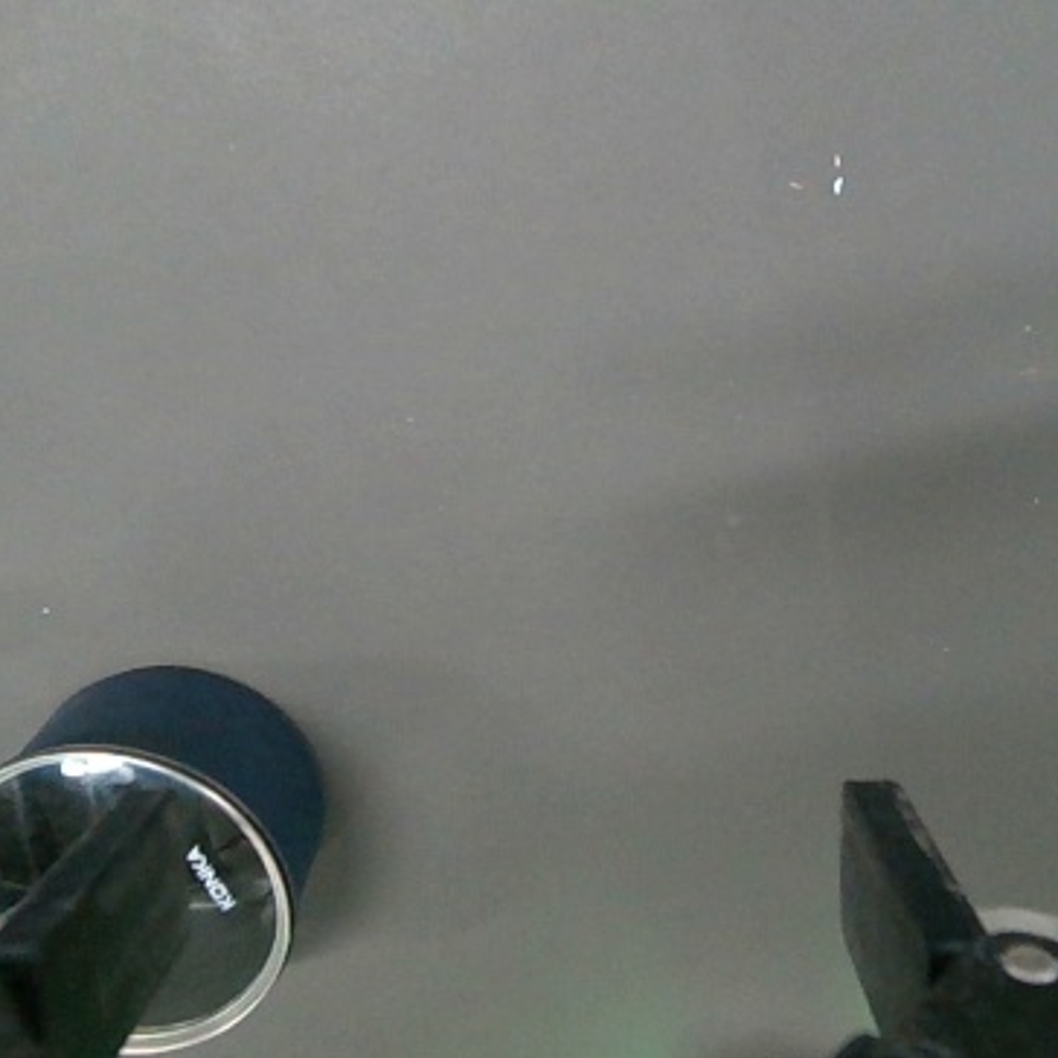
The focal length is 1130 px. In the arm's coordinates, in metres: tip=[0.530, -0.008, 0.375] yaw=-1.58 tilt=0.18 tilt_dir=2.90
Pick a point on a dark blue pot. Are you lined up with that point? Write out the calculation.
Dark blue pot: pixel (216, 739)
Going straight down, the gripper lands at: (598, 353)
Offset right in the picture ≈ -0.185 m
Offset up in the picture ≈ -0.179 m
Picture right, in the arm's axes = (cos(yaw), sin(yaw)) = (cos(-1.58), sin(-1.58)) = (-0.009, -1.000)
Picture up, in the arm's axes = (-sin(yaw), cos(yaw)) = (1.000, -0.009)
Move = offset right × picture right + offset up × picture up = -0.185 × (-0.009, -1.000) + (-0.179) × (1.000, -0.009) = (-0.177, 0.187) m
Target = tip + move = (0.530, -0.008) + (-0.177, 0.187) = (0.353, 0.179) m
Length of the move = √((-0.177)² + 0.187²) = 0.257 m
Lined up (within 0.02 m)? 0.257 ≥ 0.02, so no
